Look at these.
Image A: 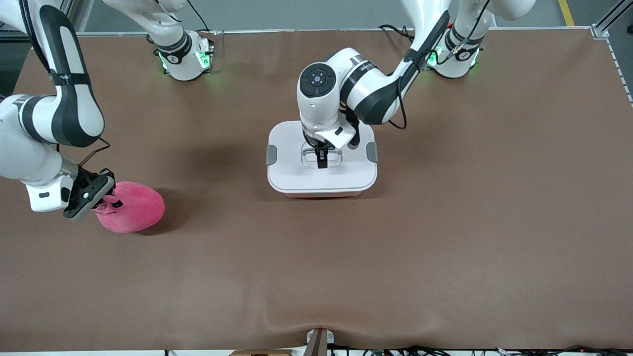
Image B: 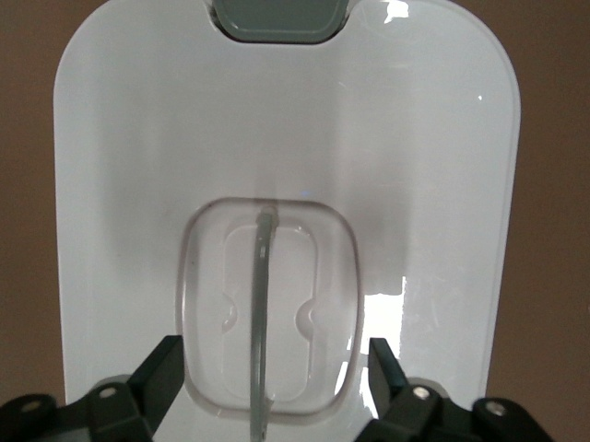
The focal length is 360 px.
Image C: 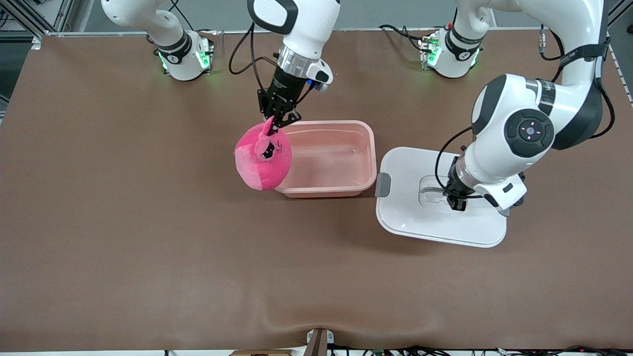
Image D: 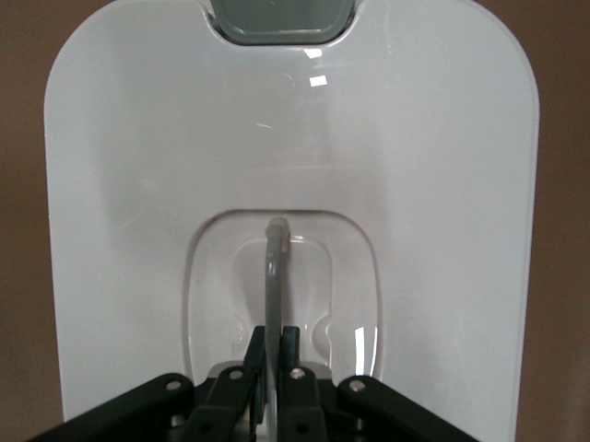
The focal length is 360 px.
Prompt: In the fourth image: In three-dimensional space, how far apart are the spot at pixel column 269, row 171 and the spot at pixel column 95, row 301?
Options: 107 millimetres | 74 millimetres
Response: 107 millimetres

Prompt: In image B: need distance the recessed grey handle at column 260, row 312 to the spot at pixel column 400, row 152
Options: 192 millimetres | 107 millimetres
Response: 107 millimetres

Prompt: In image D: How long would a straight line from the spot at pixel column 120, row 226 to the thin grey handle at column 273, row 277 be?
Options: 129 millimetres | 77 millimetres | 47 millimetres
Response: 77 millimetres

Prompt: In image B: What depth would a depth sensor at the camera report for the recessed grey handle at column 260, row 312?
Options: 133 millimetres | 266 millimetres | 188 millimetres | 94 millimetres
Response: 188 millimetres

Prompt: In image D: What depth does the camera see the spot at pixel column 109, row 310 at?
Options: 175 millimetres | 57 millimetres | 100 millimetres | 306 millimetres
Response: 175 millimetres

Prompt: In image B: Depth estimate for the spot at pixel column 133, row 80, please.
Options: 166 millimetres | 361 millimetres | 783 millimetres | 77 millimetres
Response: 166 millimetres

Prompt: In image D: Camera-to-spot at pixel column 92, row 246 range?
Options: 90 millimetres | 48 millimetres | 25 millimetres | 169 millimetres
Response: 169 millimetres

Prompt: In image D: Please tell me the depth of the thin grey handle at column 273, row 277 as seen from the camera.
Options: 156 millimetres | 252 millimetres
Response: 156 millimetres

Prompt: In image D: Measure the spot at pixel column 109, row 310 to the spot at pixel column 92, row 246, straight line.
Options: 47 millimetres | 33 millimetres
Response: 33 millimetres

